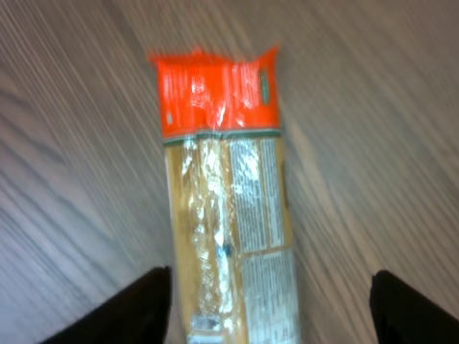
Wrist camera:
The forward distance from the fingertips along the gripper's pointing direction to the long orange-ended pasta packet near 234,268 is 8 cm.
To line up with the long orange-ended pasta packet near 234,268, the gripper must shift left.
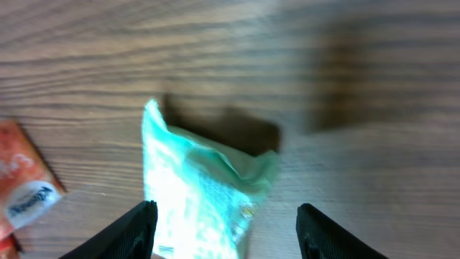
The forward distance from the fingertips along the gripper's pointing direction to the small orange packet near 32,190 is 7 cm.
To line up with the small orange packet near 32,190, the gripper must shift left.
